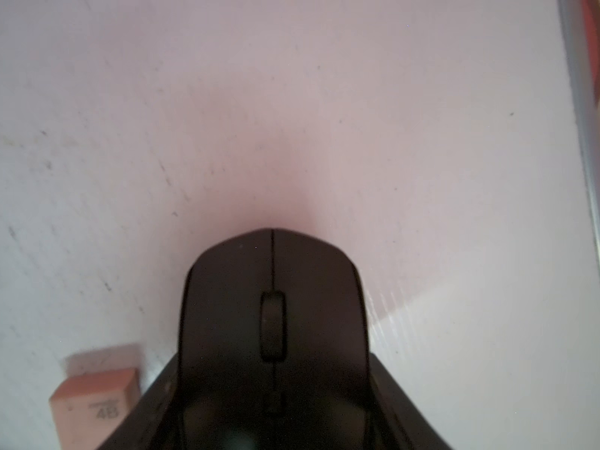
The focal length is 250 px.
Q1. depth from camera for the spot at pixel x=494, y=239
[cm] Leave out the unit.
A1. 12.5

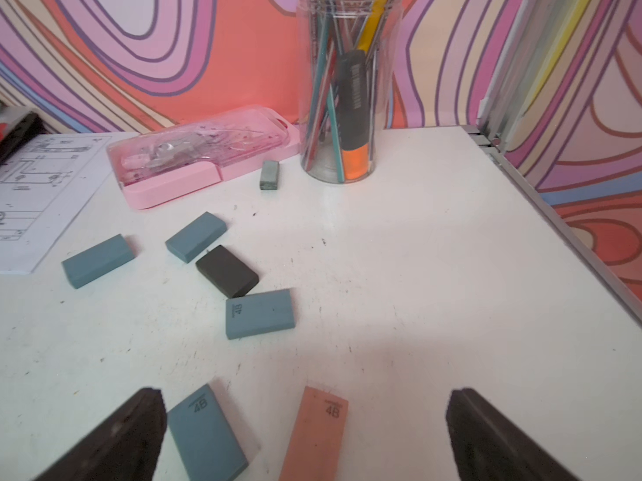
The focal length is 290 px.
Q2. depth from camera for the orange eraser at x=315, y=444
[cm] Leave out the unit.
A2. 15.4

